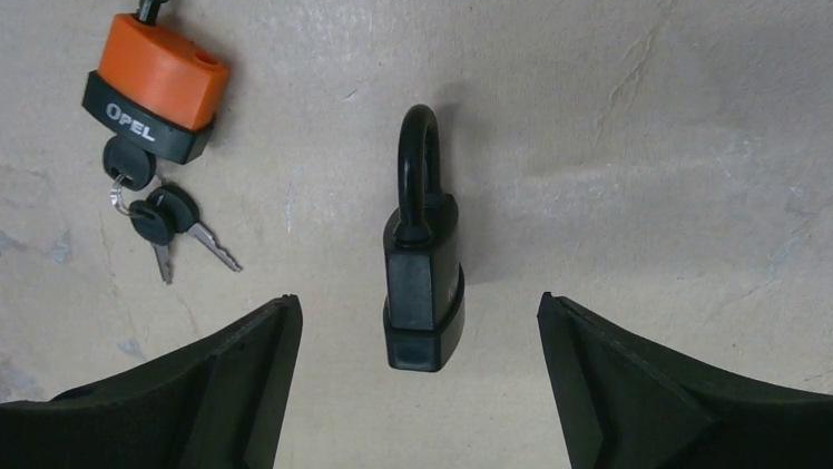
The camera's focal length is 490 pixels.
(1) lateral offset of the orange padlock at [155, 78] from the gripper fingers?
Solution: left by 9.8 centimetres
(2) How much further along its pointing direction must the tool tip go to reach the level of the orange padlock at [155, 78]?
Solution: 7.3 centimetres
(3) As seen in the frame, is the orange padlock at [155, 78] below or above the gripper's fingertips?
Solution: above
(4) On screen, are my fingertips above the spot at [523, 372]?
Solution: yes
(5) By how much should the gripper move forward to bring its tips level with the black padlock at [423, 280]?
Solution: 0.9 centimetres
